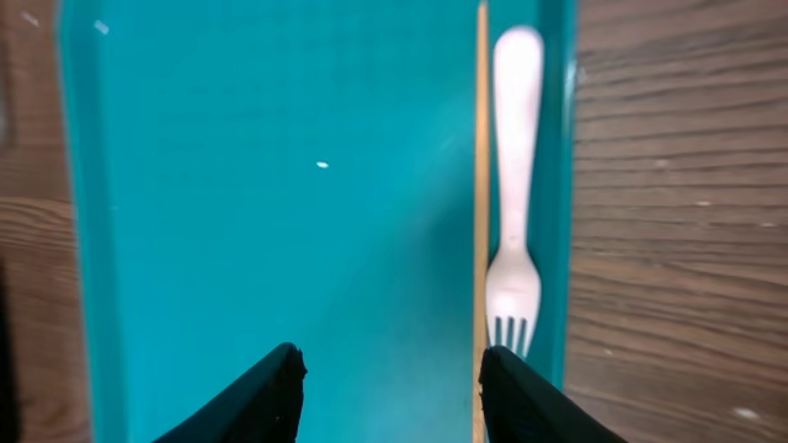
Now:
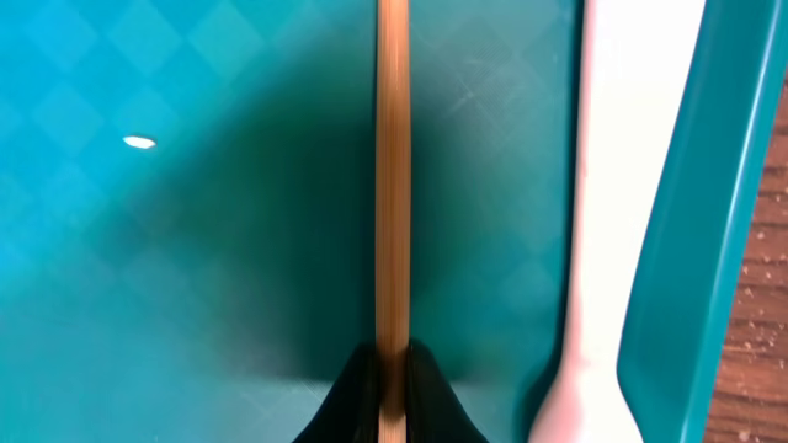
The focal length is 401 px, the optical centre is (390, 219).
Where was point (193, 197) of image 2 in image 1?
[342, 185]
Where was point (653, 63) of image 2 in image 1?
[532, 114]
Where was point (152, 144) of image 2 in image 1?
[327, 166]
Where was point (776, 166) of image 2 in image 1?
[612, 157]
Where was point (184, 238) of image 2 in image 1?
[338, 203]
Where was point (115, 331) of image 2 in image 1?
[309, 245]
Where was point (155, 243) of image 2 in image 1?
[327, 205]
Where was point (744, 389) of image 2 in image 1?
[615, 277]
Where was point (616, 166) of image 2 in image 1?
[521, 161]
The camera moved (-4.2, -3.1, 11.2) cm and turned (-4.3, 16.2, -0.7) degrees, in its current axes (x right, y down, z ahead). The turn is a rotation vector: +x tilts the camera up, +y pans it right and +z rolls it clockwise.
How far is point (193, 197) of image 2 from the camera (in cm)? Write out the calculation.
In image 1: (342, 185)
Lens distortion: small
Without the rotation = (342, 185) rotated by (4.3, -16.2, 0.7) degrees = (219, 149)
Disparity in y = 149 − 197 = -48 px
Pixels from centre = 149 − 219 = -70 px
Depth = (focal length × move down − pixels from centre × move ahead) / disparity = (401 × (-3.1) − (-70) × 11.2) / (-48) = (-1243.1 − (-784)) / (-48) = -459.1 / (-48) = 9.6 cm
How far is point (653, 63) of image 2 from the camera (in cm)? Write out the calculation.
In image 1: (532, 114)
Lens distortion: small
Without the rotation = (532, 114) rotated by (4.3, -16.2, 0.7) degrees = (416, 89)
Disparity in x = 416 − 653 = -237 px
Pixels from centre = 416 − 390 = 26 px
Depth = (focal length × move right − pixels from centre × move ahead) / disparity = (401 × (-4.2) − 26 × 11.2) / (-237) = (-1684.2 − 291.2) / (-237) = -1975.4 / (-237) = 8.3 cm
